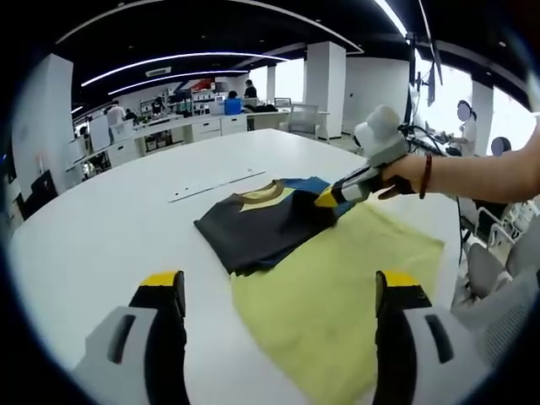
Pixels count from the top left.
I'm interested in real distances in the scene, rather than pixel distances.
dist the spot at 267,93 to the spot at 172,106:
3.4 metres
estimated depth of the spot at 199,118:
2.3 metres
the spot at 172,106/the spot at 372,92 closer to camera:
the spot at 372,92
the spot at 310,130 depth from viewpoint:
2.6 metres
